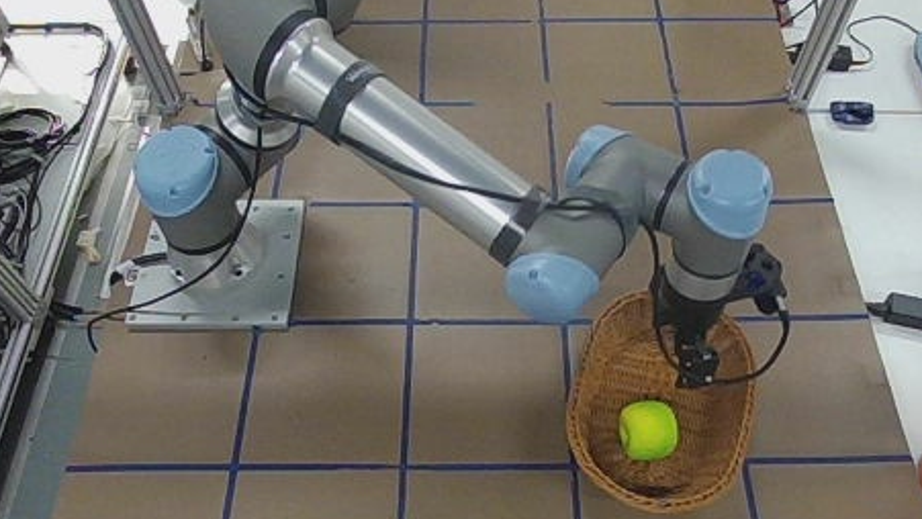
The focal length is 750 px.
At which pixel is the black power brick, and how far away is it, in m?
(908, 311), 1.252 m
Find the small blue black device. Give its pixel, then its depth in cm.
(841, 111), 149.6 cm
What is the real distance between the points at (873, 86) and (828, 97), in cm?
10.8
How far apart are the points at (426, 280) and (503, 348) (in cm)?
17.9
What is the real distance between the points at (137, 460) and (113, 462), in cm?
3.4
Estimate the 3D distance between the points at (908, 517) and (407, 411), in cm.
71.0
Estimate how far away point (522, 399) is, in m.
1.116
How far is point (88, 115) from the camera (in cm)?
233.5
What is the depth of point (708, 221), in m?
0.696
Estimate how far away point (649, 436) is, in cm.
98.7
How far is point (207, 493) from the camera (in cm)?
104.7
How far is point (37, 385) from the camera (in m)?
2.054
